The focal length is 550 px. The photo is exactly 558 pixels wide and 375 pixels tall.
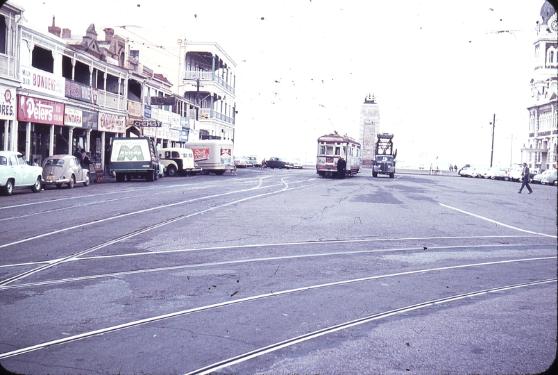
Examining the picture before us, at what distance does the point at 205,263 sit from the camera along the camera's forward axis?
7.99m

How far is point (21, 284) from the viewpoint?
6.48m

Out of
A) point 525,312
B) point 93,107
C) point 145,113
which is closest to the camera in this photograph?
point 525,312

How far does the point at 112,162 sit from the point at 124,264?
25330mm

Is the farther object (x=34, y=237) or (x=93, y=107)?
(x=93, y=107)

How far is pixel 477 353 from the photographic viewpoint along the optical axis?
171 inches

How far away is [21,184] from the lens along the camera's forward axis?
2072 cm

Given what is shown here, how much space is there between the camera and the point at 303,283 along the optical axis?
6.80 meters

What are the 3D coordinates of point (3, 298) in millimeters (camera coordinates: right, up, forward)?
(-2906, -1173, 5836)

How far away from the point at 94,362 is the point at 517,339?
11.3 feet

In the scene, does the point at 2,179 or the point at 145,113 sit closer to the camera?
the point at 2,179

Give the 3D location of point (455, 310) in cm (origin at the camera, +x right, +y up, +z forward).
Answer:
(181, -126, 566)

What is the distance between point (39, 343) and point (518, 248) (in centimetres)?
874

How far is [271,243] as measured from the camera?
9.97 metres

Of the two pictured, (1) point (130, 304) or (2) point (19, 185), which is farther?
(2) point (19, 185)

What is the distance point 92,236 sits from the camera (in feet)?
33.6

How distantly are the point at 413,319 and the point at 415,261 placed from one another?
11.2 feet

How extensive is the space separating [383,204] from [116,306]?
1459cm

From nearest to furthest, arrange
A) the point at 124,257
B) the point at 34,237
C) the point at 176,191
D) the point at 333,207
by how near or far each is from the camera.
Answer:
the point at 124,257 → the point at 34,237 → the point at 333,207 → the point at 176,191

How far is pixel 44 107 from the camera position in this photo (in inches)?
1095

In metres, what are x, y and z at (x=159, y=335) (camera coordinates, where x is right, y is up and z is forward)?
(-1.01, -1.25, 4.70)

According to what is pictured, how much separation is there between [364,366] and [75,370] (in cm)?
205

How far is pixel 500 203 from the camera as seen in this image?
22.2m
